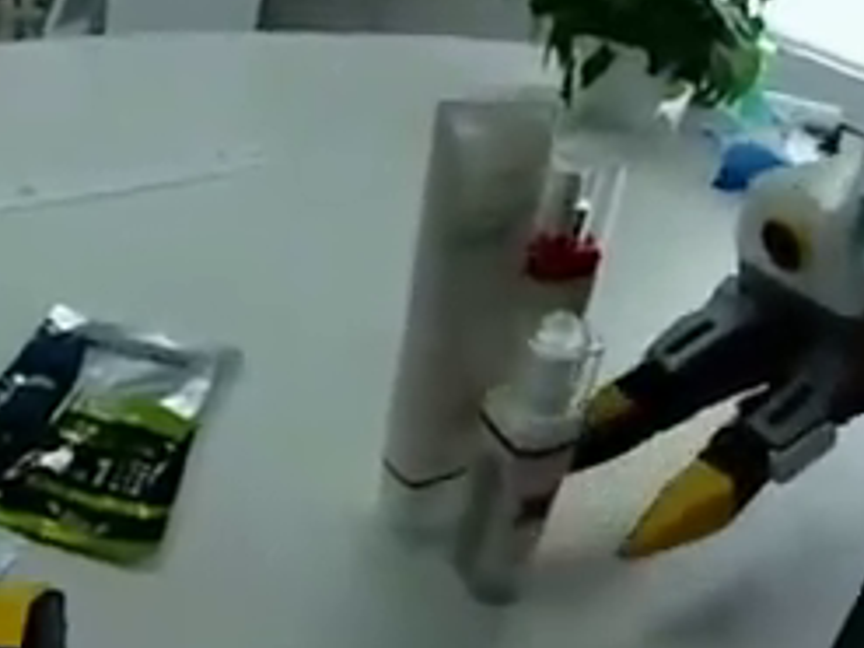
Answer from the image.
Does the small white bottle at pixel (533, 408) fall short of being as close to the camera as the potted plant? -> No
If the right half of the photo were blacked out, could you still see the potted plant? -> No
Someone ordered these by distance from the lens, farthest first: the small white bottle at pixel (533, 408), then the potted plant. Is that wrong or correct? -> Wrong
